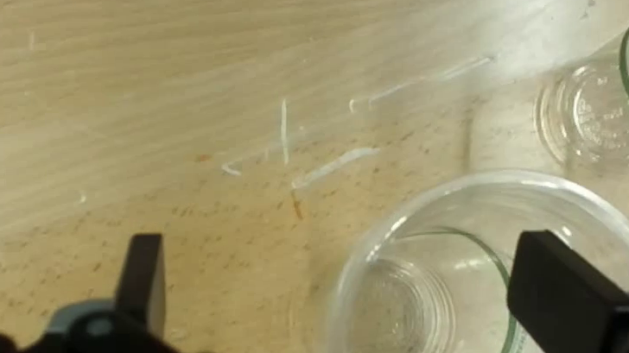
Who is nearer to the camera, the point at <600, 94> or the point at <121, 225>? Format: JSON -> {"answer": "point at <121, 225>"}
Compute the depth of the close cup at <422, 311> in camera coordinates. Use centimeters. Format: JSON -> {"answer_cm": 26.2}
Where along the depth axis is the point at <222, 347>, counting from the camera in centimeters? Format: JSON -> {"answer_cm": 24.3}
